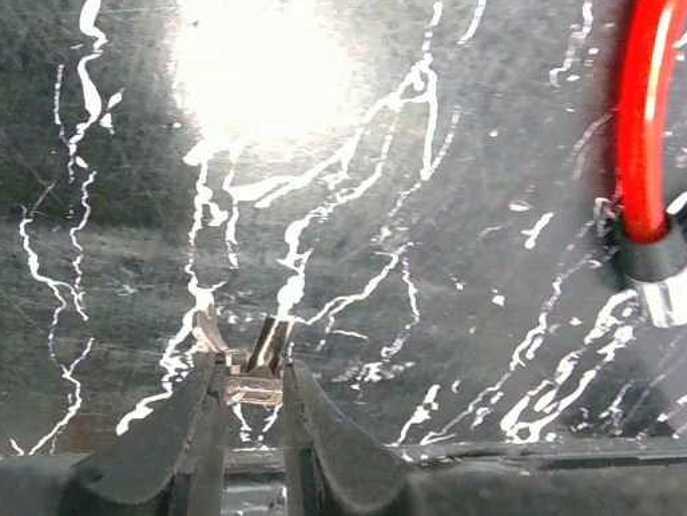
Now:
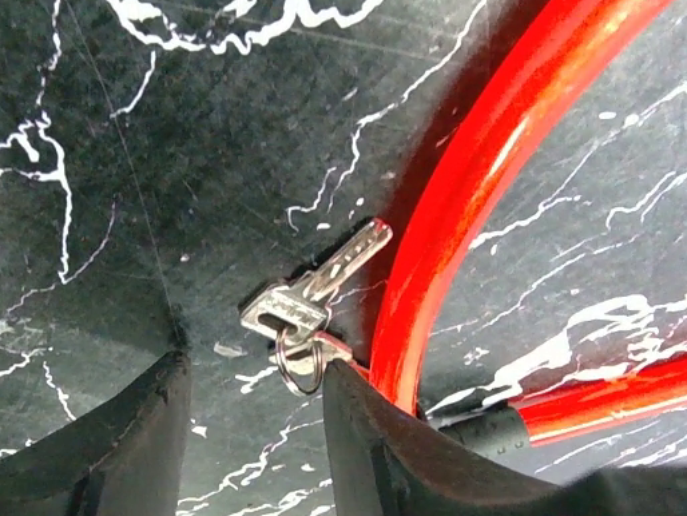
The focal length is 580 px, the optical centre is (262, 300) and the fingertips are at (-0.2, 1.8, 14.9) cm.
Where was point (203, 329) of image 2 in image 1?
[504, 192]
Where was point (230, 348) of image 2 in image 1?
[520, 204]
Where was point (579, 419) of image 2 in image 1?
out of view
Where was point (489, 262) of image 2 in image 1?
[680, 68]
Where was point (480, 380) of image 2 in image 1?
out of view
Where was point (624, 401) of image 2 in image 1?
out of view
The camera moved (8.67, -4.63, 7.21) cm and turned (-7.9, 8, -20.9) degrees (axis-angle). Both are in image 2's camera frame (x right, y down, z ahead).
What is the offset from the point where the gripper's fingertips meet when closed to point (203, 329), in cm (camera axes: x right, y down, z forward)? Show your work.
Same point in image 1: (504, 192)
Lens distortion: small
Without the rotation = (504, 192) rotated by (7.9, -8, 20.9) degrees = (455, 194)
Shift in x = 455 - 203 = 252 px
Pixels from centre = 455 - 262 = 193 px
Depth = (focal length * move right - pixels from centre * move ahead) / shift = (580 * 8.67 - 193 * 7.21) / 252 = (5028.6 - 1391.53) / 252 = 3637.07 / 252 = 14.4 cm
Right of the camera = (x - centre x) * depth / focal length = (203 - 262) * 14.4 / 580 = -1.5 cm
Down from the camera = (y - centre y) * depth / focal length = (329 - 300) * 14.4 / 580 = 0.7 cm
Offset = (right, down, depth) - fingertips = (-1.5, 0.7, 14.4) - (-0.2, 1.8, 14.9) = (-1.3, -1.1, -0.5) cm
Would closing now pinch that exact spot? maybe
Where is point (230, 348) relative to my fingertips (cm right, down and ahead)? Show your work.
Same point in image 1: (520, 204)
Lens distortion: small
Without the rotation = (520, 204) rotated by (7.9, -8, 20.9) degrees = (464, 211)
Shift in x = 464 - 230 = 234 px
Pixels from centre = 464 - 262 = 202 px
Depth = (focal length * move right - pixels from centre * move ahead) / shift = (580 * 8.67 - 202 * 7.21) / 234 = (5028.6 - 1456.42) / 234 = 3572.18 / 234 = 15.3 cm
Right of the camera = (x - centre x) * depth / focal length = (230 - 262) * 15.3 / 580 = -0.8 cm
Down from the camera = (y - centre y) * depth / focal length = (348 - 300) * 15.3 / 580 = 1.3 cm
Offset = (right, down, depth) - fingertips = (-0.8, 1.3, 15.3) - (-0.2, 1.8, 14.9) = (-0.6, -0.5, 0.4) cm
Would closing now pinch that exact spot? maybe
